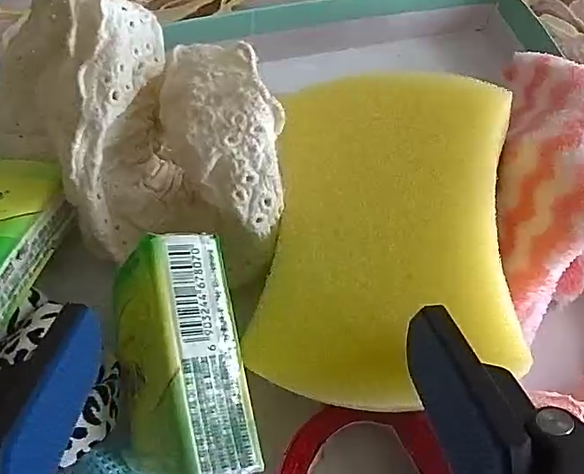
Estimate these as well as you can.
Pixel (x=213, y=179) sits 0.142 m from the camera.
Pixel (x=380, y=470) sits 0.166 m from the camera.
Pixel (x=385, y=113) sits 0.150 m from the camera.
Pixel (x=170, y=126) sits 0.144 m from the camera.
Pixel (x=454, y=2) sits 0.217 m from the camera.
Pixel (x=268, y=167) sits 0.141 m from the camera.
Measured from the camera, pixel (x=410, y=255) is 0.135 m away.
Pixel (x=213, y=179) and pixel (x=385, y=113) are 0.052 m apart.
